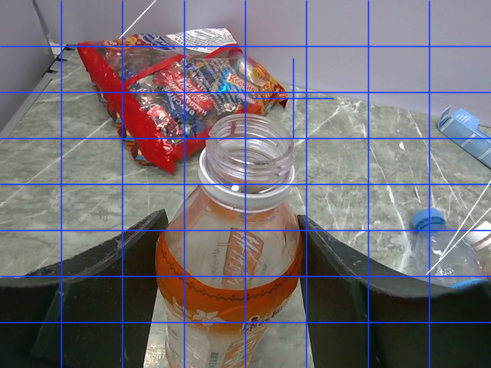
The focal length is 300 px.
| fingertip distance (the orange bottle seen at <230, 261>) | 50 millimetres |
